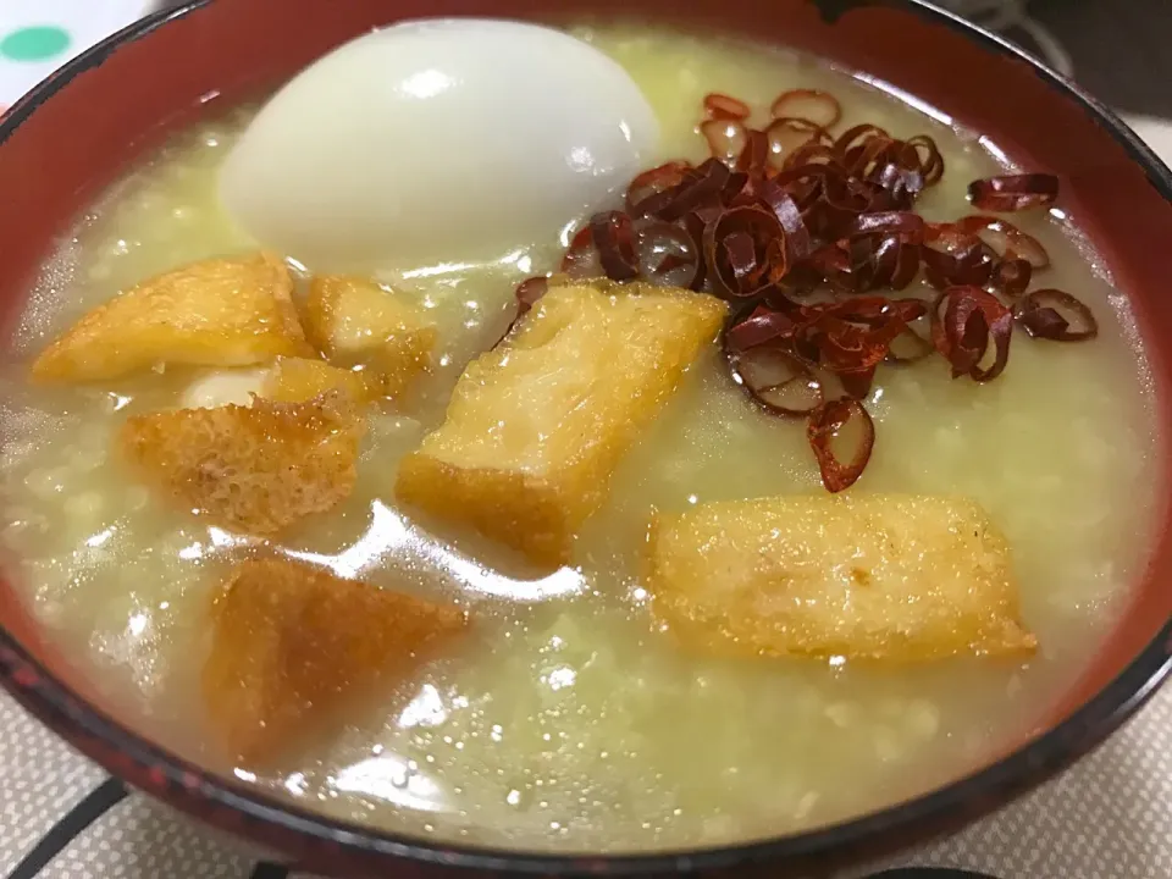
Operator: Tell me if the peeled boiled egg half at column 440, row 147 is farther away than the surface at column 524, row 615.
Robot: yes
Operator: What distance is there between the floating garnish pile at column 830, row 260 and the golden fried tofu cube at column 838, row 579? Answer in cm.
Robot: 4.8
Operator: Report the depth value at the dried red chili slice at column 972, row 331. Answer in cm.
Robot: 19.8
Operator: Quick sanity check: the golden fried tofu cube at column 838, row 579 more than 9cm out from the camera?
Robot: yes
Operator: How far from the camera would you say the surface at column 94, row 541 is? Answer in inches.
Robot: 7.1
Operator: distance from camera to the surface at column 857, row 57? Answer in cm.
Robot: 24.3
